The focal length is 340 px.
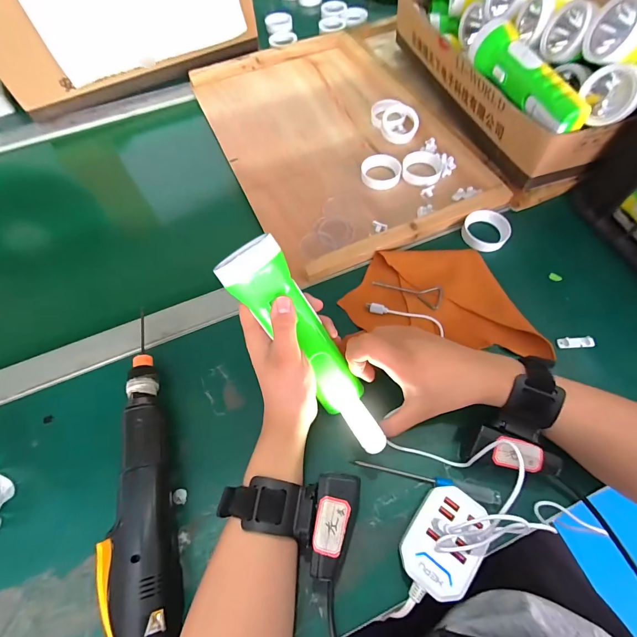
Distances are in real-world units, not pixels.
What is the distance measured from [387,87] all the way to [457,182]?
9.61 inches

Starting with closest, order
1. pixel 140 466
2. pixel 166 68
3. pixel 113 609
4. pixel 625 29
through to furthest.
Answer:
pixel 113 609, pixel 140 466, pixel 625 29, pixel 166 68

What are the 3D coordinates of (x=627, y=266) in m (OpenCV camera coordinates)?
(0.375, -0.063, 0.414)

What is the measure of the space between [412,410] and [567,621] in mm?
272

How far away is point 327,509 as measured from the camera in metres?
0.26

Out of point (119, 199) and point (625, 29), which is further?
point (119, 199)

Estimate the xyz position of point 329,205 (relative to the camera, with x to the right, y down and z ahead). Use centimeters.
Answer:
(1.4, -15.1, 45.4)

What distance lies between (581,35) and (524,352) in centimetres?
33.7

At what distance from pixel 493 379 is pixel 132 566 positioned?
309 mm

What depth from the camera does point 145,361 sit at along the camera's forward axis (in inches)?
13.48

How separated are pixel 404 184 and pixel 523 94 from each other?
0.16 metres

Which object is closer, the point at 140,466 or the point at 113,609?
the point at 113,609

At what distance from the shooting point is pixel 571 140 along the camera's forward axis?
0.38m

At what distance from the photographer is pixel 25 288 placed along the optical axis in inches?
35.26

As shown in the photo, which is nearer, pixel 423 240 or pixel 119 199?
pixel 423 240

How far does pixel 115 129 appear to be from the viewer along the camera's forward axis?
2.106 feet

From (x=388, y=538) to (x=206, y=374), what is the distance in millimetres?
229

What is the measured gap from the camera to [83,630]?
268mm

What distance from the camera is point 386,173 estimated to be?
470 mm

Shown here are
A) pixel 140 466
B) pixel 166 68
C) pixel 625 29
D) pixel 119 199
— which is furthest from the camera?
pixel 119 199

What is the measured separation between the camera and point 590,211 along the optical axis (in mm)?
436

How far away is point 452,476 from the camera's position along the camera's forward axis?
0.31m

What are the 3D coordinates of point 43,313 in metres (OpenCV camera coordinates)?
(-0.766, -0.015, 0.949)
